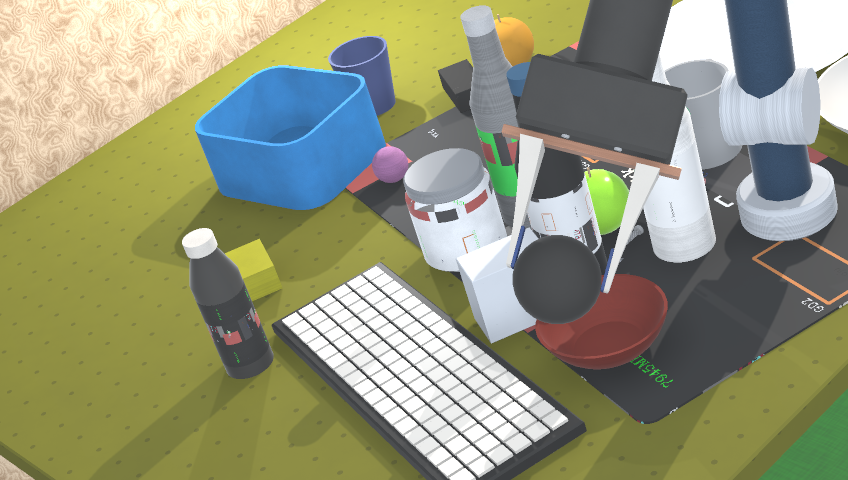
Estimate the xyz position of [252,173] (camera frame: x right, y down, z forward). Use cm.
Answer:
(-19.0, -7.4, 180.0)

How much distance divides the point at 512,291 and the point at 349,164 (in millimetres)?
385

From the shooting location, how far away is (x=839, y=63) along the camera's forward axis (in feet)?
5.49

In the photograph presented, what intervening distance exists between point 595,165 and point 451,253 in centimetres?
21.0

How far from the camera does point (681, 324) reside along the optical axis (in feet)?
4.75

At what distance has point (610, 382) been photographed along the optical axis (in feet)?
4.63

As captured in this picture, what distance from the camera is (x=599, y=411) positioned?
4.549 ft

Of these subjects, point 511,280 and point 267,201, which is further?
point 267,201

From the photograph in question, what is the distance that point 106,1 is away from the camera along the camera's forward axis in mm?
2006

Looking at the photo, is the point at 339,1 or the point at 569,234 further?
the point at 339,1

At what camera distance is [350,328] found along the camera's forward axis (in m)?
1.55

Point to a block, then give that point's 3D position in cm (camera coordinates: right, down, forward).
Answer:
(458, 83), at (4.0, -18.1, 187.6)

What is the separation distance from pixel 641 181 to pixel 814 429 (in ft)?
5.14

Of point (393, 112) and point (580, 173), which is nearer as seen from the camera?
point (580, 173)

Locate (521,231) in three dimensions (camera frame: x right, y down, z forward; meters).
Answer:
(0.062, -0.005, 1.034)

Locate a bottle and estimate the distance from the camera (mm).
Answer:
(226, 307), 1518 mm

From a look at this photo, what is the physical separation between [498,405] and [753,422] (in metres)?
0.22

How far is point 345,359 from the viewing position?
4.975 ft

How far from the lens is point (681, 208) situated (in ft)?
4.89
